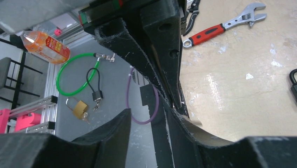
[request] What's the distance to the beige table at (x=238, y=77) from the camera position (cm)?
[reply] I'd say 40.8 cm.
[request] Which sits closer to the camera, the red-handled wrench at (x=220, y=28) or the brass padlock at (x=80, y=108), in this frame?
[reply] The red-handled wrench is nearer.
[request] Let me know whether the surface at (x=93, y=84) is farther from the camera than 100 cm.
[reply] Nope
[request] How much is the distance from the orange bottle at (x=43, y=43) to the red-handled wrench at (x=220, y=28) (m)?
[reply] Around 0.637 m.
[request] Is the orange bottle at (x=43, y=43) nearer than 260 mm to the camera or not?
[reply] Nope
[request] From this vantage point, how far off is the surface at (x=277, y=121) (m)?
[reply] About 0.345 m.
